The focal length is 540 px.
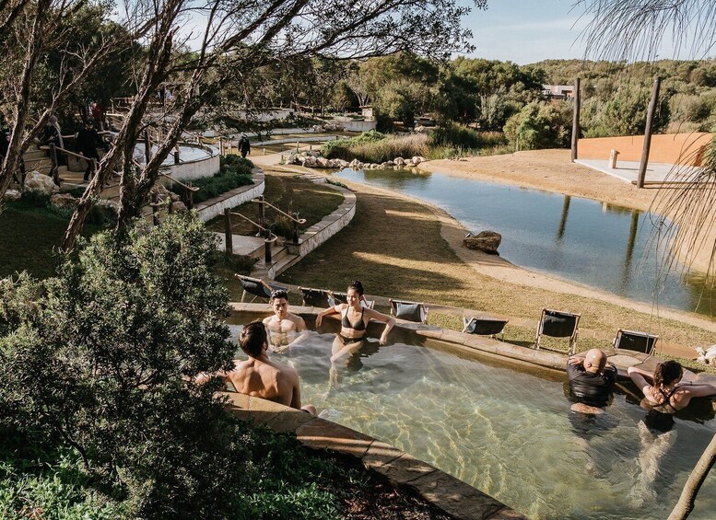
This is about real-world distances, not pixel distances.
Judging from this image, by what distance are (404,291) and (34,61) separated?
777 centimetres

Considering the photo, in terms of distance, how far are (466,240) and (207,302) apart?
14498mm

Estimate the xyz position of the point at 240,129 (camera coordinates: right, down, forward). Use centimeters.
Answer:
(-148, -164, 683)

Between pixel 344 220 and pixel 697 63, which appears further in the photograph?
pixel 344 220

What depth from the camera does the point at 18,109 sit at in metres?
6.75

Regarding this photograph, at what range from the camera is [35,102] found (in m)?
8.41

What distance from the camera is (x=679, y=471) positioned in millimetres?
5387

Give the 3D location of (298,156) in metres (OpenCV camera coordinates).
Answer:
(-3.57, -6.15, 32.41)

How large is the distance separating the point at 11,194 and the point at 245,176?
9.44 metres

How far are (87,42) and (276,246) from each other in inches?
232

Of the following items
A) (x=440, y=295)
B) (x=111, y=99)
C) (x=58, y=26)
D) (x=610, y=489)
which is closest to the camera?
(x=610, y=489)

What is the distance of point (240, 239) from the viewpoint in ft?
45.0

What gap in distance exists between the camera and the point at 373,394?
6.59 m

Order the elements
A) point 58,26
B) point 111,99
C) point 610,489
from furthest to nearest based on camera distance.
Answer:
point 111,99 → point 58,26 → point 610,489

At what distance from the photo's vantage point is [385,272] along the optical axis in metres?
12.9

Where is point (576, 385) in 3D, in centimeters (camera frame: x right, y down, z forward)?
(251, 144, 626)

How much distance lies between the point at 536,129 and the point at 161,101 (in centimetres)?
3756

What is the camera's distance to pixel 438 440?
5.57m

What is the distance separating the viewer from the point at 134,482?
2.54 m

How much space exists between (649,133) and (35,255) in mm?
22338

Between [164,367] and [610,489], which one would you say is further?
[610,489]

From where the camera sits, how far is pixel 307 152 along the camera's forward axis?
1379 inches

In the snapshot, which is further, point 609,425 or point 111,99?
point 111,99
